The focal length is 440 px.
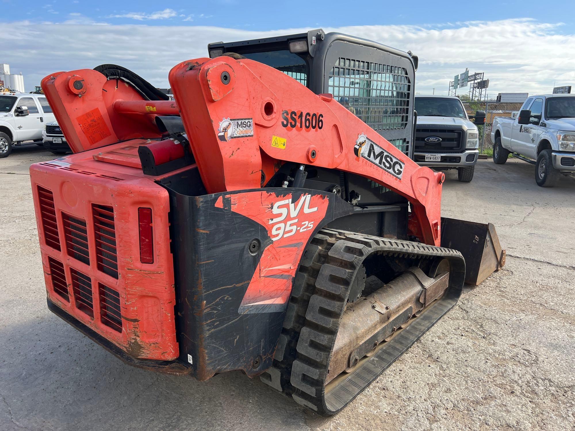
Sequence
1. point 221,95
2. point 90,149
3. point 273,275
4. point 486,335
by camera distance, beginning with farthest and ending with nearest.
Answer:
point 486,335 → point 90,149 → point 273,275 → point 221,95

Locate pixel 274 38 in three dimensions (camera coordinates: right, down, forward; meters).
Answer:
(-0.09, -1.31, 3.27)

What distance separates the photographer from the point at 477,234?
183 inches

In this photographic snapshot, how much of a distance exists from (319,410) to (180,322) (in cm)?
95

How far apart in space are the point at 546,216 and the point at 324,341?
703 centimetres

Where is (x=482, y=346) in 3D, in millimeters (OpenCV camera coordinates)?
(1559, 1052, 3543)

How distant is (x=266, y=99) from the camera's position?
227 centimetres

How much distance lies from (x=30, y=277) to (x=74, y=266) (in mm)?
2722

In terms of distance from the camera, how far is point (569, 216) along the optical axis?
791 centimetres

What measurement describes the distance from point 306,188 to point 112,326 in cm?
142

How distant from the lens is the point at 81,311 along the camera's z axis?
268 centimetres

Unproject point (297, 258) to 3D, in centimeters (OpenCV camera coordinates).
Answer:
(6, 25, 259)

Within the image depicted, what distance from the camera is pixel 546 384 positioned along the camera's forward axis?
306 cm

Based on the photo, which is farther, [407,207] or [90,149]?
[407,207]

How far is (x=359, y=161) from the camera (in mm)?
3016

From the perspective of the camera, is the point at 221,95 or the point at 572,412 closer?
the point at 221,95

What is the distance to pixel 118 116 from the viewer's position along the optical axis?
330 centimetres

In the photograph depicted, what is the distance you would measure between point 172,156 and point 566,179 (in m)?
12.5

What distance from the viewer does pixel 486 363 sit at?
3.31 meters

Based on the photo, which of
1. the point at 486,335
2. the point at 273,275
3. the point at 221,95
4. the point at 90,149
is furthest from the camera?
the point at 486,335

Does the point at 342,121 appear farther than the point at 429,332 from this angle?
No

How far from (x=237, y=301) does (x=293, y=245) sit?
47 cm

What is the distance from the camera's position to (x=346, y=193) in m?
3.31
